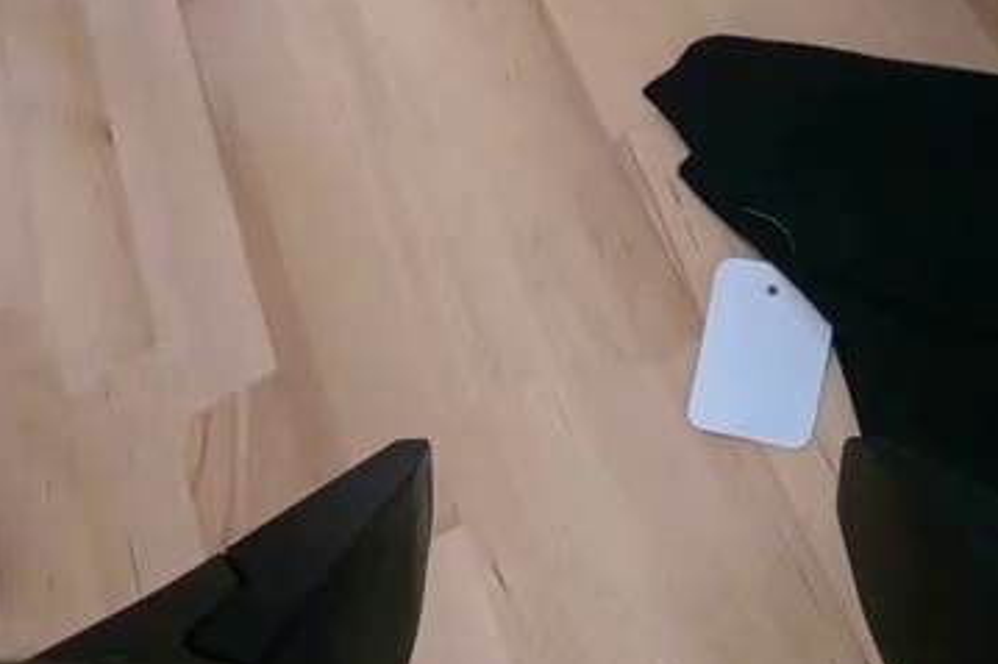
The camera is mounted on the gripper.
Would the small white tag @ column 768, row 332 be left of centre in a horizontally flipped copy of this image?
Yes.

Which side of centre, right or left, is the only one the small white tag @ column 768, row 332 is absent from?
Left.

